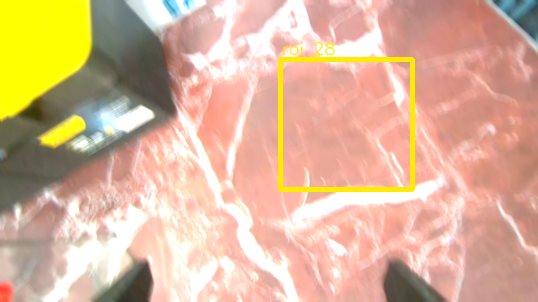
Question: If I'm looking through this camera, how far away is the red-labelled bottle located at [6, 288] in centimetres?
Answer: 16.7 centimetres.

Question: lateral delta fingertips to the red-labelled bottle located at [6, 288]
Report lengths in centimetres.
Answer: Left by 18.3 centimetres.

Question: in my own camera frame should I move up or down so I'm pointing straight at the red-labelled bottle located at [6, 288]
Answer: Down.

